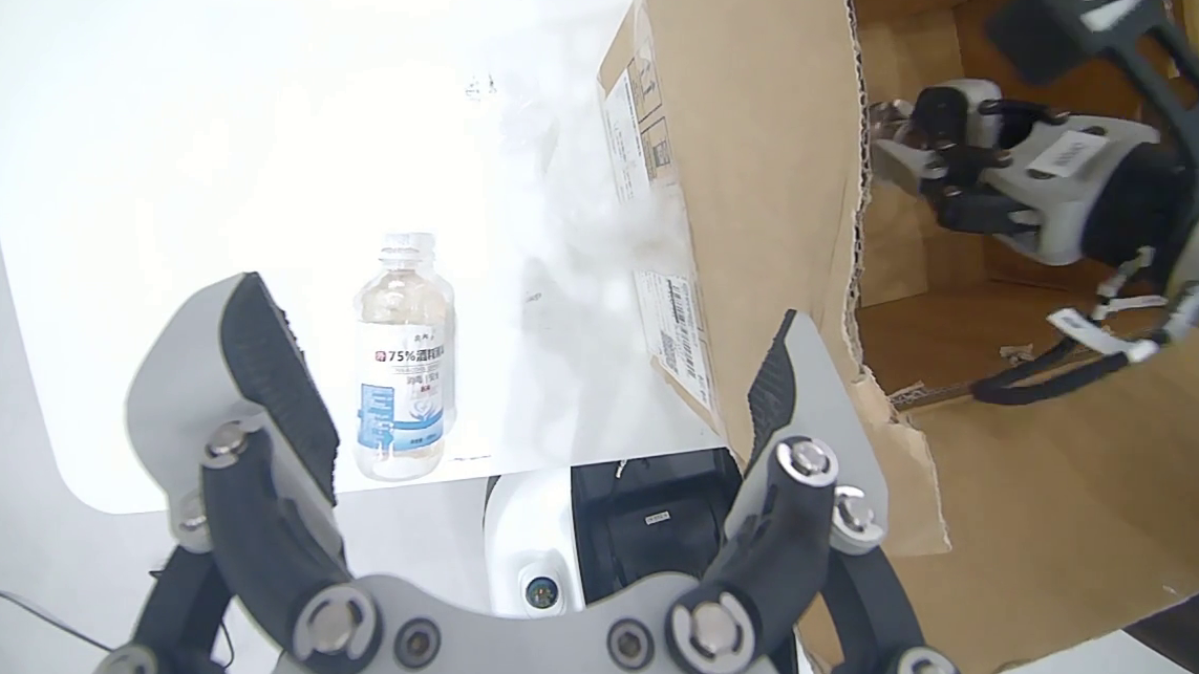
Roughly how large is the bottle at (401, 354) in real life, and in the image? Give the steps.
Real size ≈ 17.8 cm
Edge pixels: (401, 234), (401, 479)
Size in the image = 479 − 234 = 245 px
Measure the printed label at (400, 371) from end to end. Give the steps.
Real size ≈ 8.9 cm
Edge pixels: (399, 450), (401, 325)
Size in the image = √((401 − 399)² + (450 − 325)²) = 125 px
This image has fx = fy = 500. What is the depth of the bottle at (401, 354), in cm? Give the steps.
Depth = focal length × real size ÷ size in the image = 500 × 17.8 ÷ 245 = 36.3 cm
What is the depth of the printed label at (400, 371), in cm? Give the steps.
Depth = focal length × real size ÷ size in the image = 500 × 8.9 ÷ 125 = 35.6 cm
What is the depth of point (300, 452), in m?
0.097
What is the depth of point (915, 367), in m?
0.288
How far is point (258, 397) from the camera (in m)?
0.092
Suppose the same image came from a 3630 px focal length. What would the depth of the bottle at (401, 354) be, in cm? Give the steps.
Depth = focal length × real size ÷ size in the image = 3630 × 17.8 ÷ 245 = 263.7 cm
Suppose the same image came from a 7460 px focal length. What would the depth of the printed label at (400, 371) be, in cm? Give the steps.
Depth = focal length × real size ÷ size in the image = 7460 × 8.9 ÷ 125 = 531.2 cm
